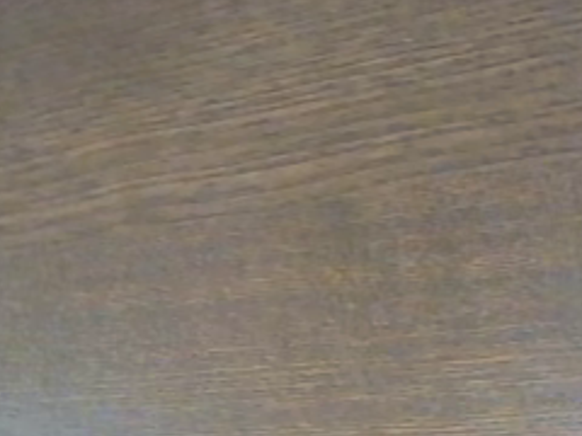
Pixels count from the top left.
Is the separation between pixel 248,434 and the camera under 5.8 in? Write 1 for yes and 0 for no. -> 0
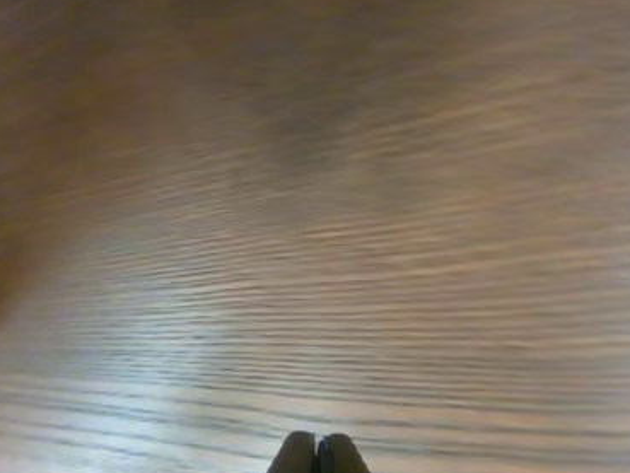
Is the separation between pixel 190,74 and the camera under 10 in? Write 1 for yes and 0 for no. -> 1
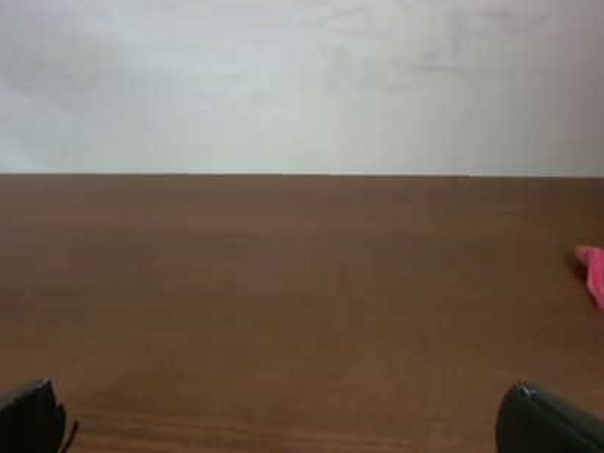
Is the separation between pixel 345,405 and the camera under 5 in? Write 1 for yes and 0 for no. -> 0
